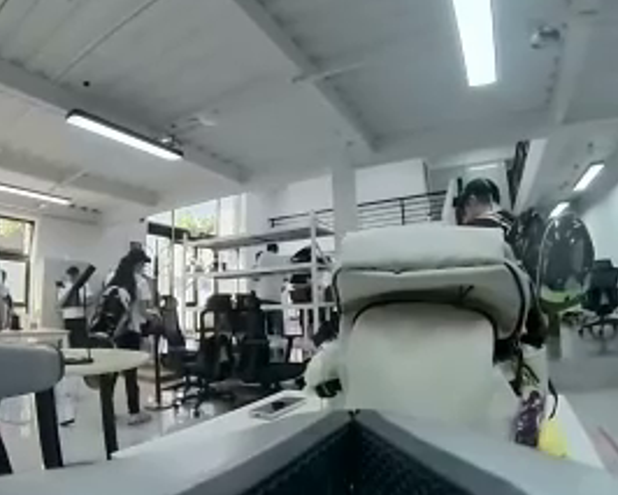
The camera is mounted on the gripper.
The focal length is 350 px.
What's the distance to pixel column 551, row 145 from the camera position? 3.28 m
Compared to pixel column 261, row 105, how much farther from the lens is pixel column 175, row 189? 1.79 m
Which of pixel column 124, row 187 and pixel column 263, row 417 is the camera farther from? pixel column 124, row 187
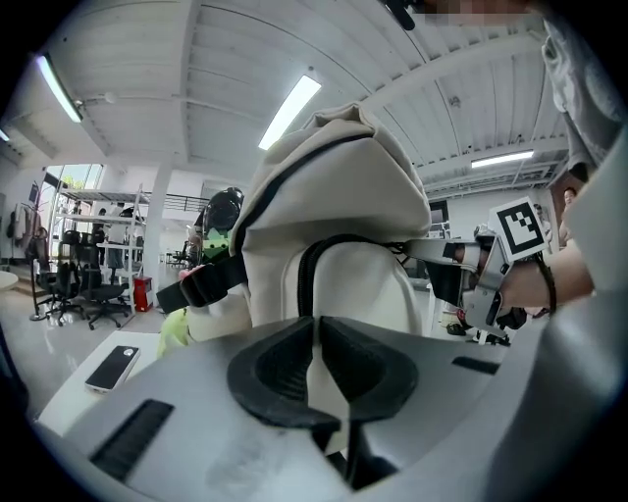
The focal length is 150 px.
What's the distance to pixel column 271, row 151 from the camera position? 0.12 m
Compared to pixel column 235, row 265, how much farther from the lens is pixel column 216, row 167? 2.33 m
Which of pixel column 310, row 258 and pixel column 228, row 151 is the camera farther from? pixel column 228, row 151
